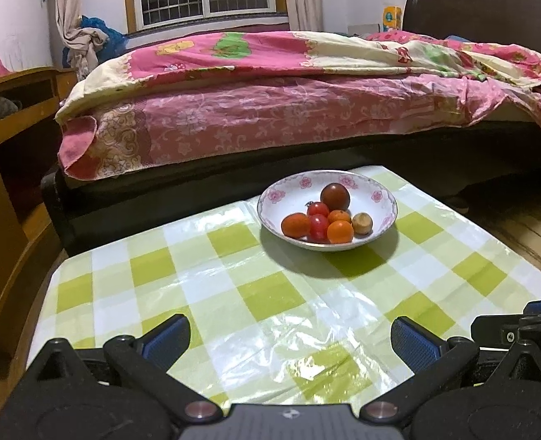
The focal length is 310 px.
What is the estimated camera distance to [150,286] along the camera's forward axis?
338 mm

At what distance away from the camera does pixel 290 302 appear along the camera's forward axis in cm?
31.0

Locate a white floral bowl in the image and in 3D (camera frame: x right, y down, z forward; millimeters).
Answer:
(379, 202), at (153, -27, 413)

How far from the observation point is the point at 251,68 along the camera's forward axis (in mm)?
451

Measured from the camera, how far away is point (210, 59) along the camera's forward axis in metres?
0.489

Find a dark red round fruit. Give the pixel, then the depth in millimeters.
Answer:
[334,195], 405 millimeters

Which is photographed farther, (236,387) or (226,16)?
(226,16)

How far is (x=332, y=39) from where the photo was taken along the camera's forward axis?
0.555 metres

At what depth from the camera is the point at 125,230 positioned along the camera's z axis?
437 millimetres

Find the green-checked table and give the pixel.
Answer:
(247,282)

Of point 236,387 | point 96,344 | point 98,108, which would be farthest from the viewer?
point 98,108

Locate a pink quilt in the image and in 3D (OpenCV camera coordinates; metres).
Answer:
(288, 96), at (0.027, -0.199, 0.466)

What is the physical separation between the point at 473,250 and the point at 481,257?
0.015 metres

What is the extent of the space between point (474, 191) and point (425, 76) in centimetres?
64.5

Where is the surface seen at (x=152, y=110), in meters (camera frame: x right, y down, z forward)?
(-0.176, -0.164, 0.414)

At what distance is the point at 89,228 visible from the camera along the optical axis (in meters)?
0.412

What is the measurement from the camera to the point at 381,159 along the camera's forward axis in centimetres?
54.7

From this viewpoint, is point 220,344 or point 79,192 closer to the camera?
point 220,344

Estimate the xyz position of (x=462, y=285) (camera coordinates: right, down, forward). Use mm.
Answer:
(217, 71, 293)

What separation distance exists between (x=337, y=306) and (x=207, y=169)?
0.287m

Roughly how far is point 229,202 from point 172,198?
9.1 centimetres
